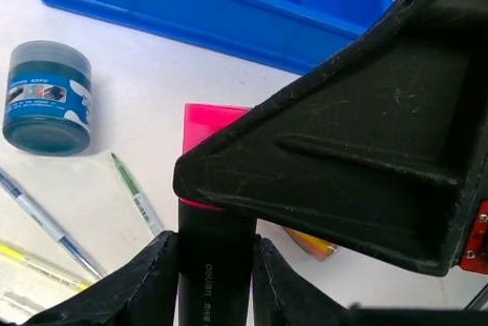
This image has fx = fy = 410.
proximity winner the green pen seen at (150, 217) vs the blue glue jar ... the blue glue jar
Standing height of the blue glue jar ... 2.5 inches
